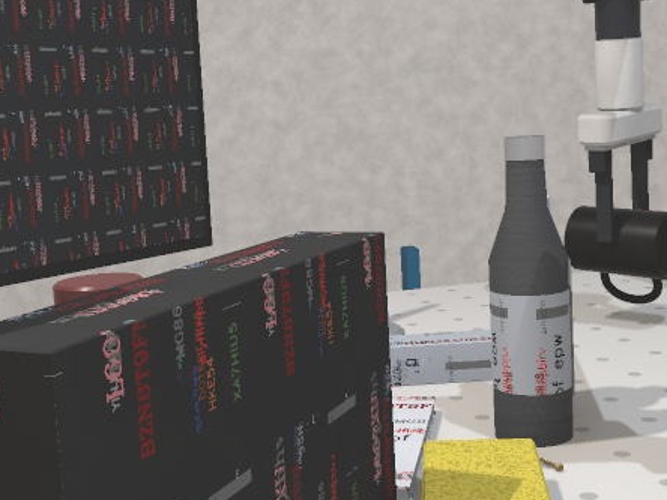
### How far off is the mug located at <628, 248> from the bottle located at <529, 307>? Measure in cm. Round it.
Approximately 37 centimetres.

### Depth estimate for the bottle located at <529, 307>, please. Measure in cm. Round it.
Approximately 72 centimetres.

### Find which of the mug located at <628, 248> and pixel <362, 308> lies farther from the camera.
The mug located at <628, 248>.

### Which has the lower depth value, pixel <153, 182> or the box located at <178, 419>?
The box located at <178, 419>.

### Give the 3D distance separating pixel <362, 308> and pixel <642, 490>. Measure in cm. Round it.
Approximately 24 centimetres.

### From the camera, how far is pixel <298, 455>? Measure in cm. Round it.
Approximately 48 centimetres.

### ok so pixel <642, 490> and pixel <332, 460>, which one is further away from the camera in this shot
Pixel <642, 490>.

